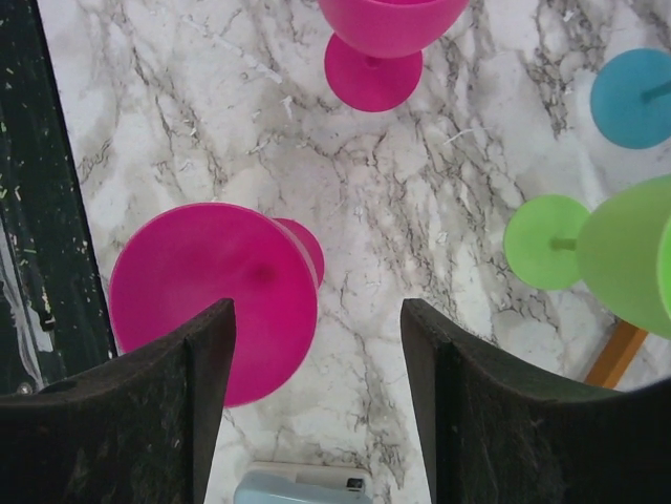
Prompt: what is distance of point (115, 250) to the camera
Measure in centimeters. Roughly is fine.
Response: I'd say 33 cm.

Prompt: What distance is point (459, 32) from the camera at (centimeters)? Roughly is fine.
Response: The camera is 31 cm from point (459, 32).

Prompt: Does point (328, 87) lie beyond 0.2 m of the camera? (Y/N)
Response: Y

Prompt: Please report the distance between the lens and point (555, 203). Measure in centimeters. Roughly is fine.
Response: Depth: 32 cm.

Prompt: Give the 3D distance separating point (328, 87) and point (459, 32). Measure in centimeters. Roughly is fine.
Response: ~11 cm

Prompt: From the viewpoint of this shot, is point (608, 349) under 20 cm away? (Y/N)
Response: N

